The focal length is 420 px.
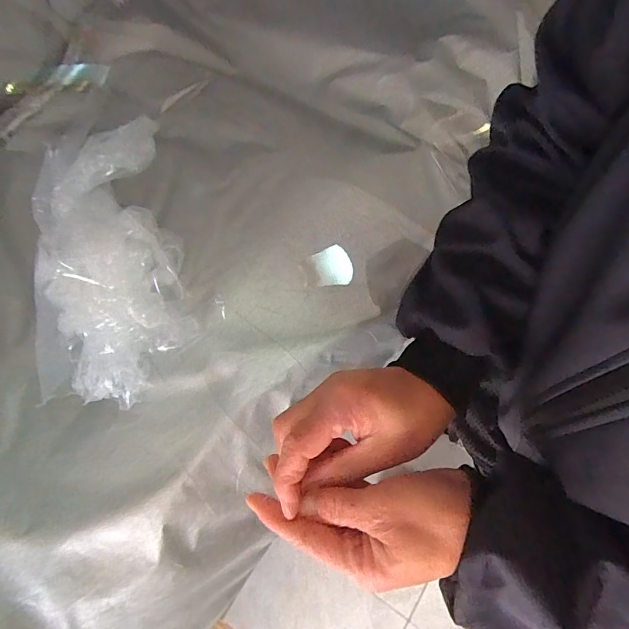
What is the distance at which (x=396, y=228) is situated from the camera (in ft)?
1.595

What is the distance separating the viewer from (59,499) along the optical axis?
392 mm

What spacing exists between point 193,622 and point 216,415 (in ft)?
0.761

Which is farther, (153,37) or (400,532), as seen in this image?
(153,37)

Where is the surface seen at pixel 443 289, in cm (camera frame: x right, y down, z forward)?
(8.8, -1.7, 28.4)

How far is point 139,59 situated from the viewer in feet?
2.014

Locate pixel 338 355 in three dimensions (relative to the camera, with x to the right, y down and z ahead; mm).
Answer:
(25, 43, 444)

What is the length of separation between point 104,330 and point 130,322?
0.076 feet

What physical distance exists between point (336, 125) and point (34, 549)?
568mm

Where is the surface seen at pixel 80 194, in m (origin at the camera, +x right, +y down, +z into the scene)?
(-0.219, -0.112, 0.387)

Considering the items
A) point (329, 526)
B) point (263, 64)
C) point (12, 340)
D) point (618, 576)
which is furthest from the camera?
point (263, 64)

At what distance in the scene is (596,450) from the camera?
19.2 centimetres

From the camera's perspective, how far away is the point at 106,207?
397mm

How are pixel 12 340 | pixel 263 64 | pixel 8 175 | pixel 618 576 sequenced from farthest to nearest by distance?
1. pixel 263 64
2. pixel 8 175
3. pixel 12 340
4. pixel 618 576

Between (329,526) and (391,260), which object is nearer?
(329,526)

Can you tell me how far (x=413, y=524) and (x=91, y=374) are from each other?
1.023ft

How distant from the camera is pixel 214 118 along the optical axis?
1.813 feet

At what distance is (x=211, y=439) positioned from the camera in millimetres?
400

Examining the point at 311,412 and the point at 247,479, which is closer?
the point at 311,412

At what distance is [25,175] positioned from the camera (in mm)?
526

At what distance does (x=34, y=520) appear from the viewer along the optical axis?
38.6cm

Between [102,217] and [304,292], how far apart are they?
212 mm

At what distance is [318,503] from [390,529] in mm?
47
